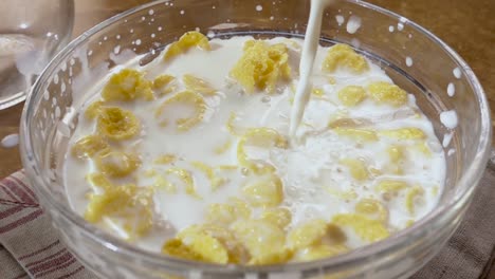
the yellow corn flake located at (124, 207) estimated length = 0.025 metres
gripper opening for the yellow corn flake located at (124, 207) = 0.018 metres
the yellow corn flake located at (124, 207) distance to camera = 0.475 metres
